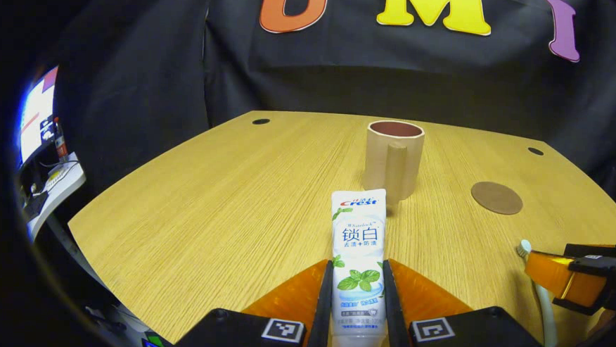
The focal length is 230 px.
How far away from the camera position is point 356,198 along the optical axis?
0.506ft

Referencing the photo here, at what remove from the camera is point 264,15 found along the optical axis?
0.59 metres

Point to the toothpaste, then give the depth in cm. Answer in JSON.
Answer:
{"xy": [358, 260], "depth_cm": 12.7}

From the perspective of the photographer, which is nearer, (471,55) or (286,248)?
(286,248)

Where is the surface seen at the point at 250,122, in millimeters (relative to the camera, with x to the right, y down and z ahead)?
(-172, -164, 628)

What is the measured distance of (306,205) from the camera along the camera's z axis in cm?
28.5

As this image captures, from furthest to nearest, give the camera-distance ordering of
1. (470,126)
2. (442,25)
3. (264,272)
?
(470,126), (442,25), (264,272)

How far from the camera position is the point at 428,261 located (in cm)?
18.3

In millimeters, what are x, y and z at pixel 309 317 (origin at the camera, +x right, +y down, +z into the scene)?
(-4, 73, 82)

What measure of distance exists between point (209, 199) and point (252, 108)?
558 mm

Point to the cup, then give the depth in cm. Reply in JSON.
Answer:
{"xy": [394, 158], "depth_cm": 22.5}

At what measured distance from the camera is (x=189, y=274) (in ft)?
0.62

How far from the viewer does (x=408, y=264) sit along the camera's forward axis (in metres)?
0.18

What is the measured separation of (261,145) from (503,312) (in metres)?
0.48

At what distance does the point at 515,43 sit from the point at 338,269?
758 mm

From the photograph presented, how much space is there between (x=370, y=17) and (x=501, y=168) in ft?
1.89

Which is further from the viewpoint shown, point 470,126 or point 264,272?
point 470,126

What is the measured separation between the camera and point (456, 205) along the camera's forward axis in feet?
0.82

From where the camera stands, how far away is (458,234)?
0.673 feet
